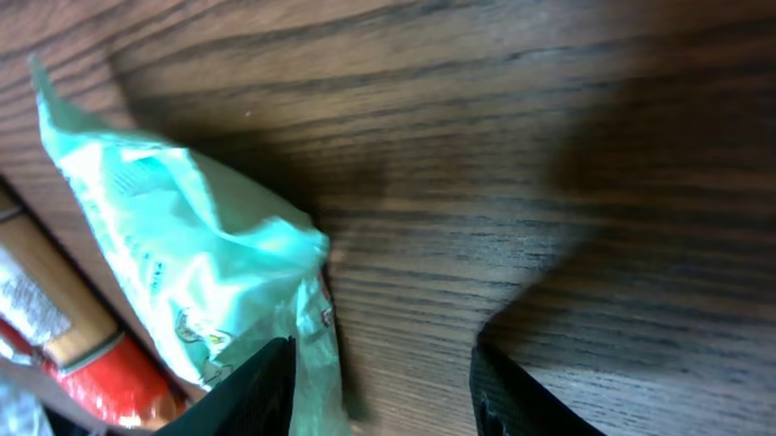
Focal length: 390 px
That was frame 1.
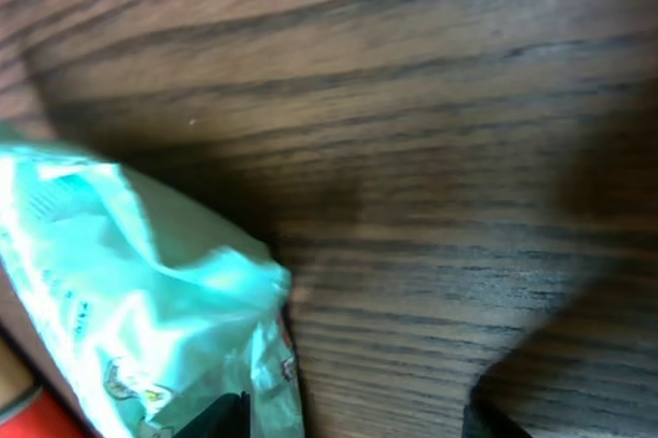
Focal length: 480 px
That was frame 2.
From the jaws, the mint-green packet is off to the left as seen in the photo.
